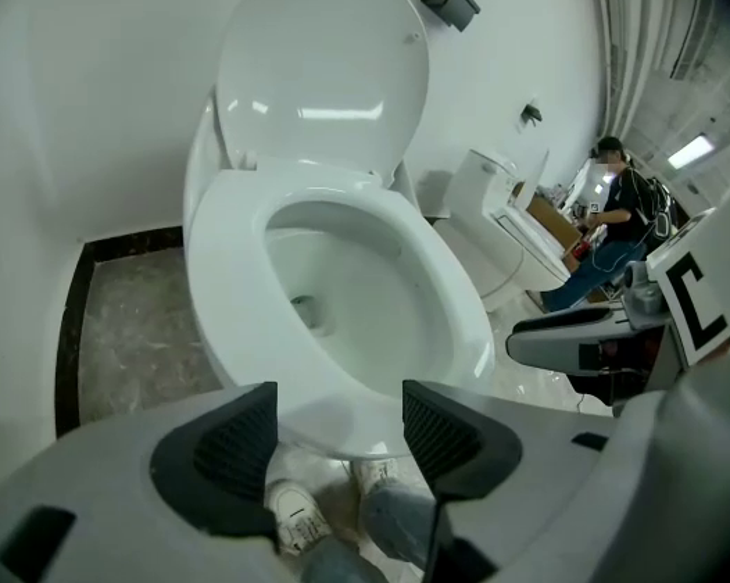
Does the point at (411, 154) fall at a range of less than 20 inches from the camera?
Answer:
Nope.
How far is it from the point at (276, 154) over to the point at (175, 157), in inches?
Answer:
16.0
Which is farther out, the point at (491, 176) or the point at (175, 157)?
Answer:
point at (491, 176)
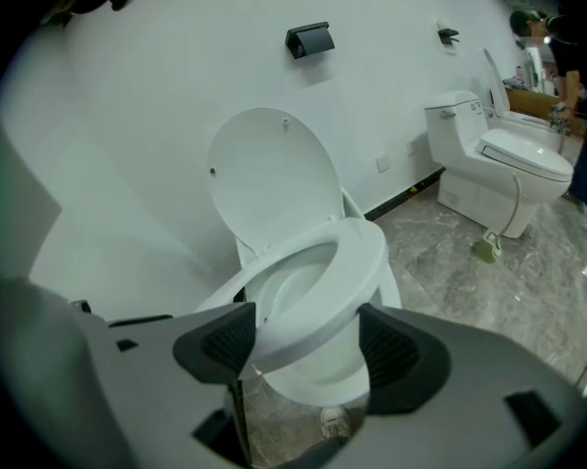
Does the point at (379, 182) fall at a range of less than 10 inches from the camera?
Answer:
Nope.
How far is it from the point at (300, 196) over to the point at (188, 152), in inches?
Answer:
23.1
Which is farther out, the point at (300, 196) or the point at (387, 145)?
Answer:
point at (387, 145)
